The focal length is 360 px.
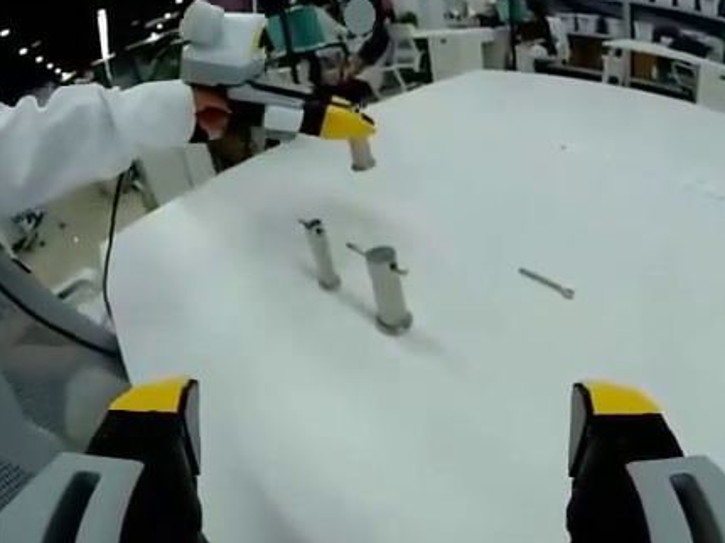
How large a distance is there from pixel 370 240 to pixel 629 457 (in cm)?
30.2

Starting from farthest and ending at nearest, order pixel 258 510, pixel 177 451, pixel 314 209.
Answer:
pixel 314 209 → pixel 258 510 → pixel 177 451

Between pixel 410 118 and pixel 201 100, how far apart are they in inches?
19.14

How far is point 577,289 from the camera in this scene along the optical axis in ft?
0.82

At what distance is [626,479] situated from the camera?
2.75 inches

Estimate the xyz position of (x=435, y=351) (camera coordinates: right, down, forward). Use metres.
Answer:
(0.049, 0.055, 0.238)

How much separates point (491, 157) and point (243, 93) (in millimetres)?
344

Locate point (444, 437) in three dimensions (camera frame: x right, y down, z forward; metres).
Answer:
(0.046, 0.097, 0.189)

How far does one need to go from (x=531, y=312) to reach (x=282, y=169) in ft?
1.48

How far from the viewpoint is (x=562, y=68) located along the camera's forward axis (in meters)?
3.43

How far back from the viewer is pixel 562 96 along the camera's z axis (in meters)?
0.67

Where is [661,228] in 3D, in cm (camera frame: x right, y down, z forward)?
(30.8, -3.4, 27.4)

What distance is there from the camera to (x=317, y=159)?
0.56 meters

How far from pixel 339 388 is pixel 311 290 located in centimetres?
10.7

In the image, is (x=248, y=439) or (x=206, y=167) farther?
(x=206, y=167)

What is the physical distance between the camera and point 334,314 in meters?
0.28

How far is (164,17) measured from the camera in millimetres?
3478

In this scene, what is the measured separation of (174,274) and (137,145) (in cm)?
15.9

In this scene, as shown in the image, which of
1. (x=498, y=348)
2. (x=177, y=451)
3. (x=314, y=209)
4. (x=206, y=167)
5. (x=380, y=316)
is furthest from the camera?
(x=206, y=167)

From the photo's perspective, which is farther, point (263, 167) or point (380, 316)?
point (263, 167)

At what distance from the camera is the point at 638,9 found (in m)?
2.52

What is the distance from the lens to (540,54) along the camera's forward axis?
319.5 centimetres

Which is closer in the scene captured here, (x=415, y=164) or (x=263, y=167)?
(x=415, y=164)
